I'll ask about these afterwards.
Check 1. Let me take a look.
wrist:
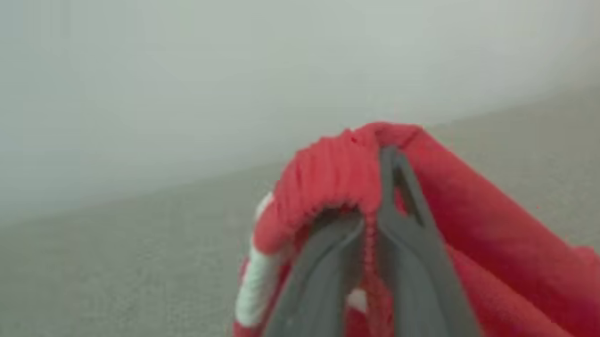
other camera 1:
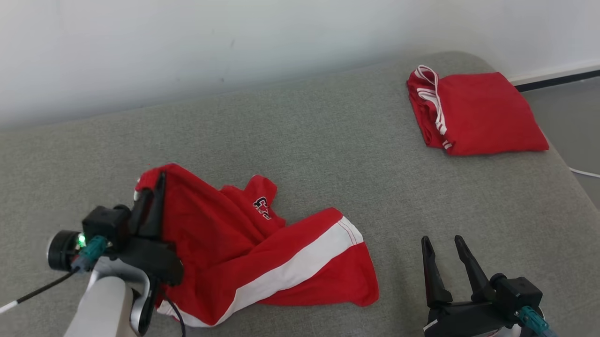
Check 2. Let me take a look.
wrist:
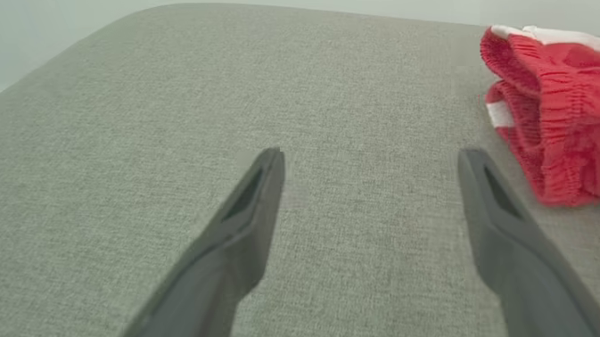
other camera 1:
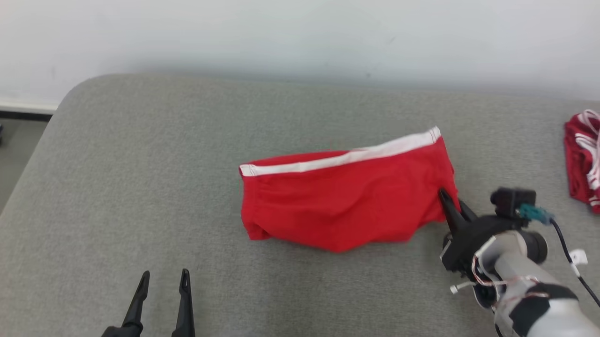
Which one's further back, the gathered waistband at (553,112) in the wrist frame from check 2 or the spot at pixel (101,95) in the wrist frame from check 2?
spot at pixel (101,95) in the wrist frame from check 2

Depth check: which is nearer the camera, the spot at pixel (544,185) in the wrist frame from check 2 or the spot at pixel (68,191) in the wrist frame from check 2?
spot at pixel (544,185) in the wrist frame from check 2

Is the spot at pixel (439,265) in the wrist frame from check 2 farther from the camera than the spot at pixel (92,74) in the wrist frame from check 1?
no

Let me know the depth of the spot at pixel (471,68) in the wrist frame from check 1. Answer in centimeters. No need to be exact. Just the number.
56

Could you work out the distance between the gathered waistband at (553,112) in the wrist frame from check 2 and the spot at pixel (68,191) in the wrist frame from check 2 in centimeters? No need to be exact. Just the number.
26

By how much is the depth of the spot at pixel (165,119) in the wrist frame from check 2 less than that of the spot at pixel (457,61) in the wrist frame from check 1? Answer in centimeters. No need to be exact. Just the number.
25

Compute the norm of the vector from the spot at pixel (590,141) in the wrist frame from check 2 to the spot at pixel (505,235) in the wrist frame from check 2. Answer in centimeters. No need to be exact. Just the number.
15

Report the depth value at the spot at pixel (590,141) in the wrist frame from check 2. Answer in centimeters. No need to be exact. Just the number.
19

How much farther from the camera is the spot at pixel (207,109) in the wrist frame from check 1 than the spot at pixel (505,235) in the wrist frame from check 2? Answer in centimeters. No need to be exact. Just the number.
42

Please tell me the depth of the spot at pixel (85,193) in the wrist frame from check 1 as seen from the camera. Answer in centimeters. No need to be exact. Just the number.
51

